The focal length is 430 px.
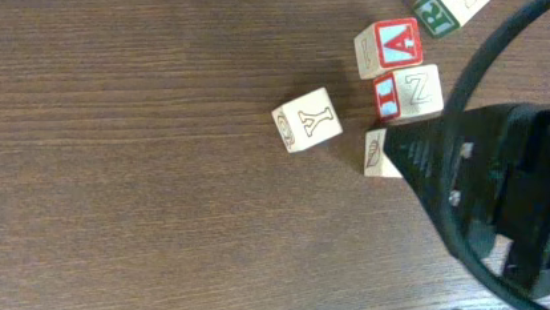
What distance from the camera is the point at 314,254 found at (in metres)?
0.300

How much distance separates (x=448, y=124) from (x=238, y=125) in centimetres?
14.0

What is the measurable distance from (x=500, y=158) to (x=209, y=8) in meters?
0.204

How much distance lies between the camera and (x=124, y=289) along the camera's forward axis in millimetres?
270

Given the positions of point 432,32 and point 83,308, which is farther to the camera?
point 432,32

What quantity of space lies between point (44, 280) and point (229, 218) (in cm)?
12.6

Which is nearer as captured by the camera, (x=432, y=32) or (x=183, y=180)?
(x=183, y=180)

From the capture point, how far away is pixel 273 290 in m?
0.292

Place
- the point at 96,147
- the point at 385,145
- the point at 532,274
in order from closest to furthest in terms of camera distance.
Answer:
the point at 532,274 → the point at 385,145 → the point at 96,147

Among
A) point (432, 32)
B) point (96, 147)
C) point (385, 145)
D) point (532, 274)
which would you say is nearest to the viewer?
point (532, 274)

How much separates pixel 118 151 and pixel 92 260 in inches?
2.88

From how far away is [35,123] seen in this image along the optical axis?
264mm

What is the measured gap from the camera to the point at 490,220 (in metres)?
0.176

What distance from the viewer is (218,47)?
0.294 meters

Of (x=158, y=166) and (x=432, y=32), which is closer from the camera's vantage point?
(x=158, y=166)

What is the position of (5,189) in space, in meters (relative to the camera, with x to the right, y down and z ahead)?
(-0.171, 0.022, 0.257)

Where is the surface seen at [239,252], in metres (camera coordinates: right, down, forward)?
(-0.024, 0.066, 0.288)

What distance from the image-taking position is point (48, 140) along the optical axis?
0.870ft

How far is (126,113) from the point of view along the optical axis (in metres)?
0.277

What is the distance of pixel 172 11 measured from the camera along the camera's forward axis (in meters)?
0.288

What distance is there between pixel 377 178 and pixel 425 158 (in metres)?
0.100

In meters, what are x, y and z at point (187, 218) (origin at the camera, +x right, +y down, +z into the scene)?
(-0.058, 0.043, 0.282)

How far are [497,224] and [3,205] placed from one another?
0.891ft
